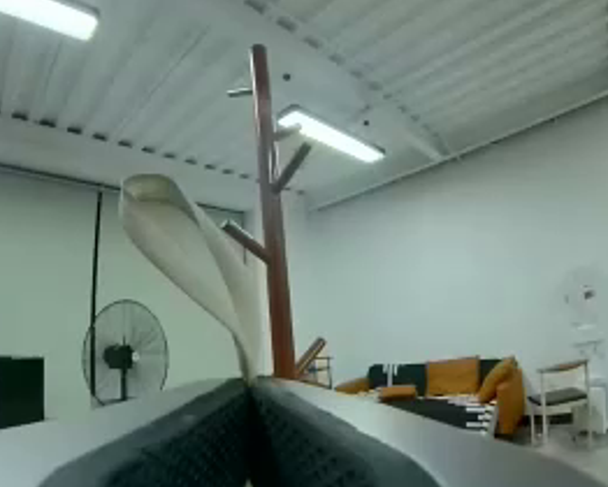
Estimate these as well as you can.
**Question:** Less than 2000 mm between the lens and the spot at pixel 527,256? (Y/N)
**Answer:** N.

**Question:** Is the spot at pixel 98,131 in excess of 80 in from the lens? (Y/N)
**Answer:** Y.

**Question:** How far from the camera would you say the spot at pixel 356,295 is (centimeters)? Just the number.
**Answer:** 527.2

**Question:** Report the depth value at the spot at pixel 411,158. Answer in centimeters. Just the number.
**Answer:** 449.2

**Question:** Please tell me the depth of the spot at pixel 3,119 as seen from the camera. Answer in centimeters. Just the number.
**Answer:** 252.6

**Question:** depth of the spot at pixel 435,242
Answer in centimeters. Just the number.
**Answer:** 448.2

